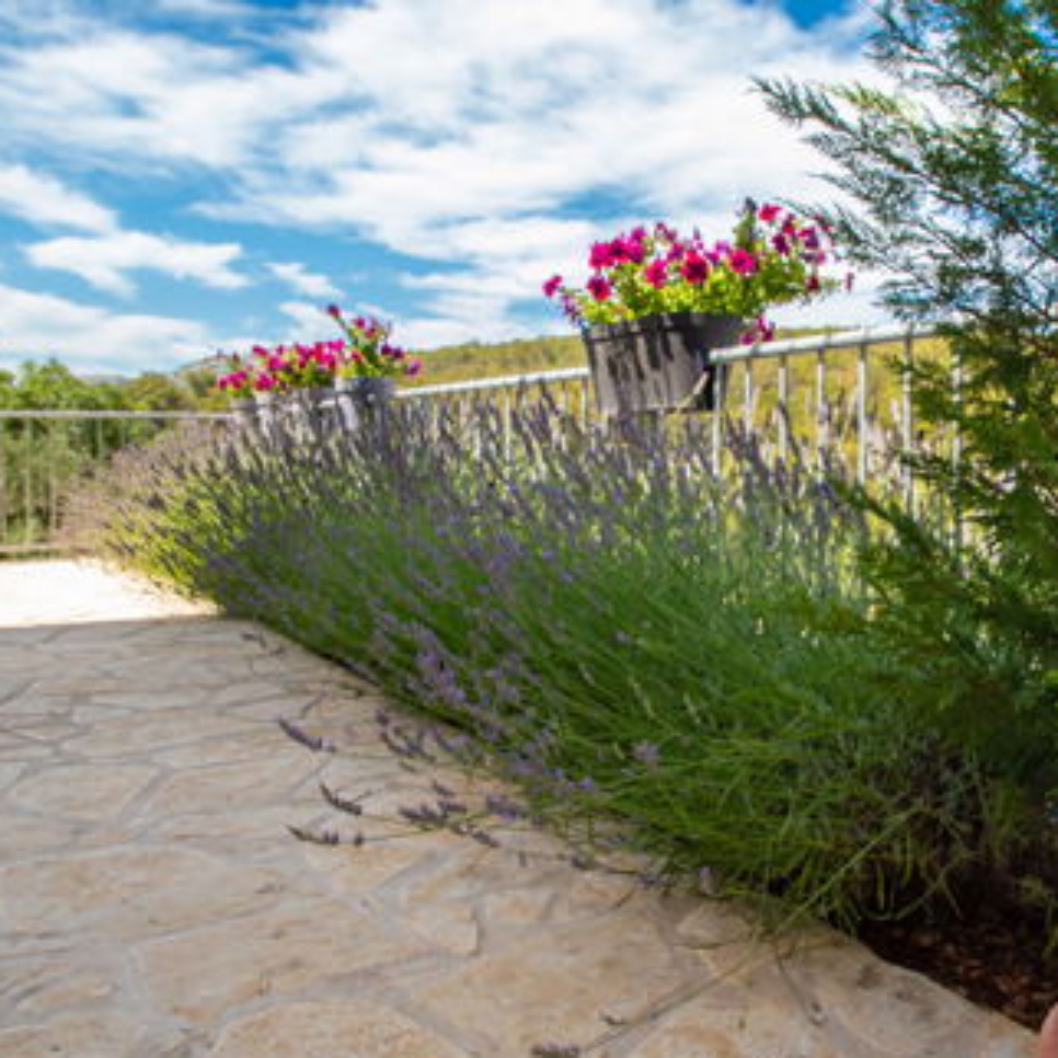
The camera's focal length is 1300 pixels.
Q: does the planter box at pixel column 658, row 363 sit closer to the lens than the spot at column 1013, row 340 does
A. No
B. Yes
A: A
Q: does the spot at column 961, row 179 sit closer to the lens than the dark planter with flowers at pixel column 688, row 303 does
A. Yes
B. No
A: A
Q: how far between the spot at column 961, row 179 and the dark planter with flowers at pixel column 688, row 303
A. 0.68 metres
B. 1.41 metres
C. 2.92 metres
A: B
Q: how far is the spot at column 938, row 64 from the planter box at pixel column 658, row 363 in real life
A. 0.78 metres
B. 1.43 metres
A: B
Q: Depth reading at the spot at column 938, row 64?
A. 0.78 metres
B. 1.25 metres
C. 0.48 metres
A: B
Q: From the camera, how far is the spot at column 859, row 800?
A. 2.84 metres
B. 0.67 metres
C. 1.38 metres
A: C
